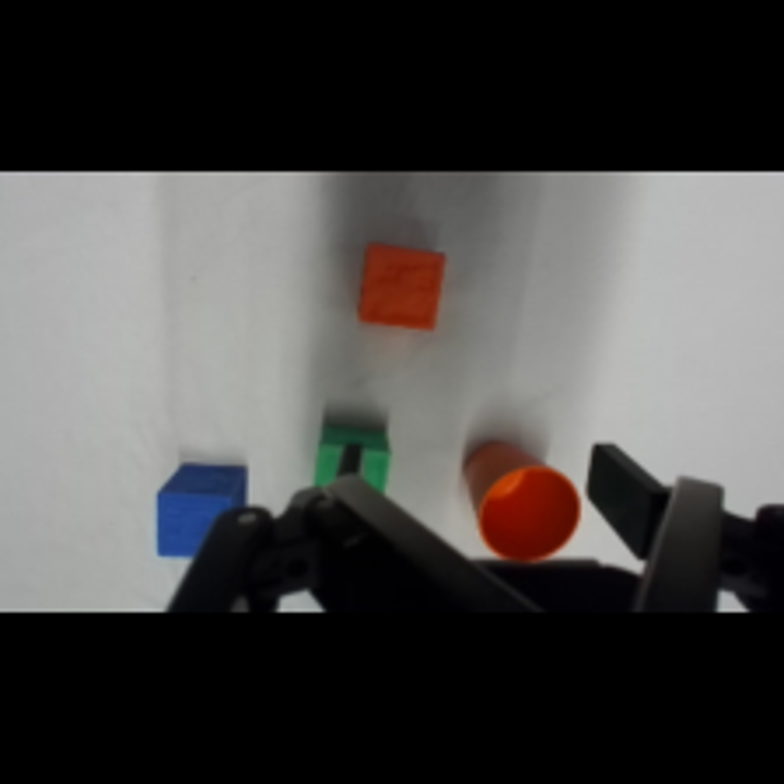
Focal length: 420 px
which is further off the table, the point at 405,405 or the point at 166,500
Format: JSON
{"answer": "point at 166,500"}
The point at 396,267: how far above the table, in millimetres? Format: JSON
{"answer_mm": 51}
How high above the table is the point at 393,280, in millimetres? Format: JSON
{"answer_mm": 51}
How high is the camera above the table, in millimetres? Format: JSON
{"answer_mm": 356}
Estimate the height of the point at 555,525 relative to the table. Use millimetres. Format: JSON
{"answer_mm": 65}
